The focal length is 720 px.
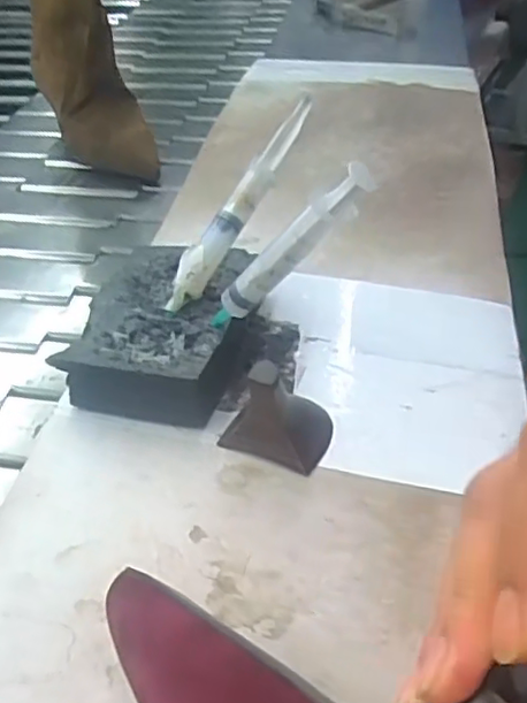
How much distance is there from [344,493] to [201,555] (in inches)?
2.95

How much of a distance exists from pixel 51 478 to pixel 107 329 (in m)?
0.088

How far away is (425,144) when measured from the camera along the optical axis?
68.0cm

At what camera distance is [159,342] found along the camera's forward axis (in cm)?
38.4

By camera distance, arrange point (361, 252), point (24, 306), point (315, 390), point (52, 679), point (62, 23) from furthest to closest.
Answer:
1. point (62, 23)
2. point (24, 306)
3. point (361, 252)
4. point (315, 390)
5. point (52, 679)

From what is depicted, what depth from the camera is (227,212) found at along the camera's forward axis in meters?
0.406

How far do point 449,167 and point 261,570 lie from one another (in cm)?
44.4

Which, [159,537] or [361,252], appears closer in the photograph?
[159,537]

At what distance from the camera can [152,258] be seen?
0.446 m

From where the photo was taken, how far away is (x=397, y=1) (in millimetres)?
1059

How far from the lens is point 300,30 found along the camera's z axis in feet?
3.730

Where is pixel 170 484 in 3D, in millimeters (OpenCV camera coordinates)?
(-45, 65, 341)

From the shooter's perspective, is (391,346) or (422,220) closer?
(391,346)

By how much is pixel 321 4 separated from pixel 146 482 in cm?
94.5

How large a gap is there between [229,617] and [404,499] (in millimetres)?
103

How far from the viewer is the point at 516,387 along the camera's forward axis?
40.5 cm

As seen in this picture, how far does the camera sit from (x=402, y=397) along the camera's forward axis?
1.300 feet

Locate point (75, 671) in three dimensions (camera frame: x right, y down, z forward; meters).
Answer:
(-0.072, 0.123, 0.263)

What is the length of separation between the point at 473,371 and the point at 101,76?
519 millimetres

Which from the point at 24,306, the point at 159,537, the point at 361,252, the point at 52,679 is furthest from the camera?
the point at 24,306

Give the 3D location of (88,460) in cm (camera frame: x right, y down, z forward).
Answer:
(-8.8, 5.5, 35.4)

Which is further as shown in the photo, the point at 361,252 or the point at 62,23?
the point at 62,23

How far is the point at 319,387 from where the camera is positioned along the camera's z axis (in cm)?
40.1
